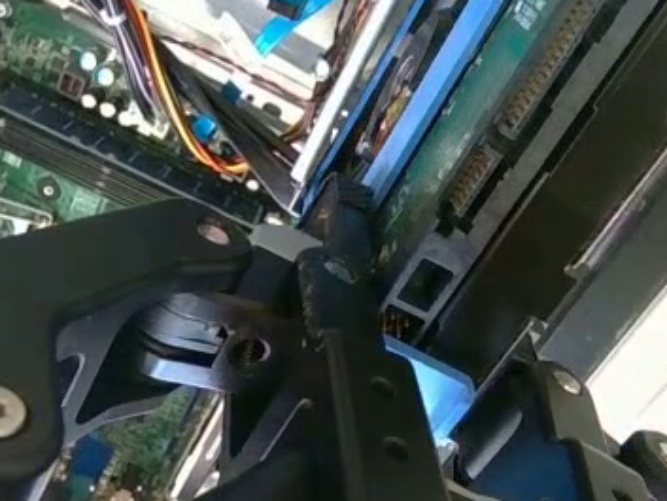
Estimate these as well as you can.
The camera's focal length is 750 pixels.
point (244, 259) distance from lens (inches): 4.5
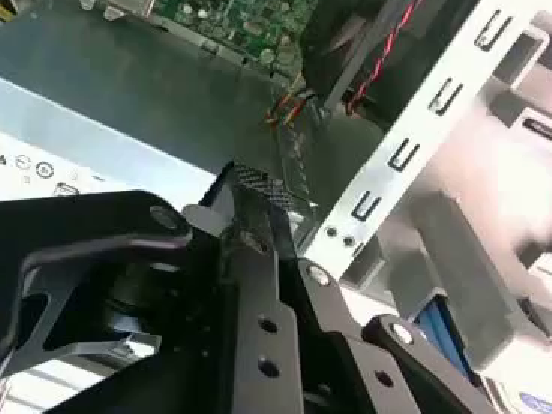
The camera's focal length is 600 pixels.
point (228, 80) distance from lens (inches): 12.4
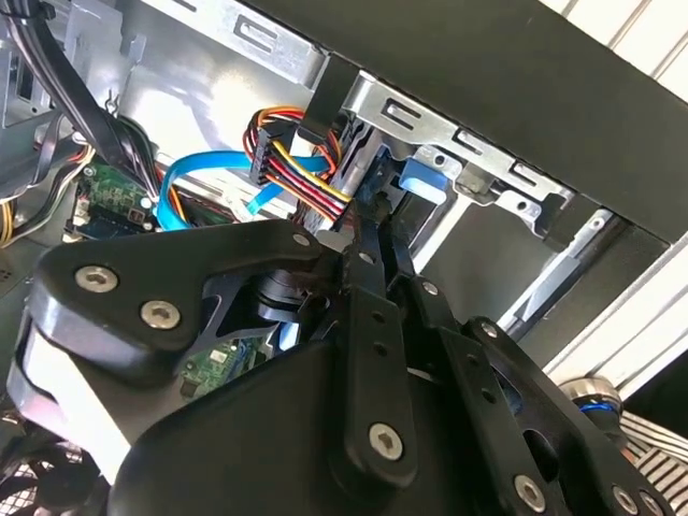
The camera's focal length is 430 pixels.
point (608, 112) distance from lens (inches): 4.8
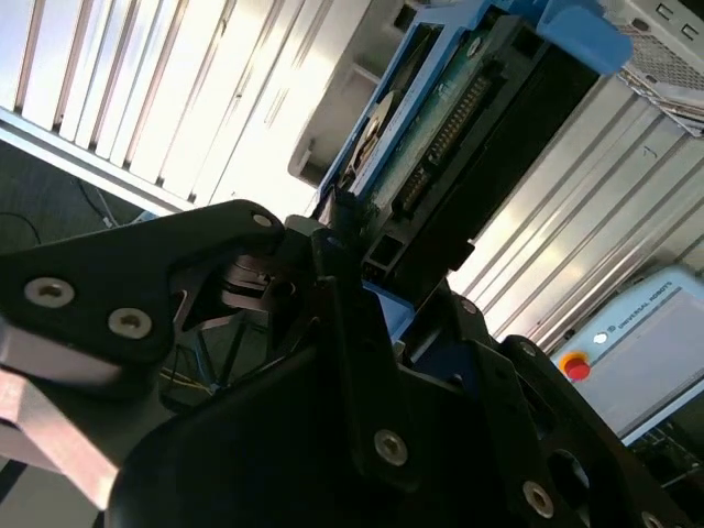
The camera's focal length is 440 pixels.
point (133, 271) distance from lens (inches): 3.1
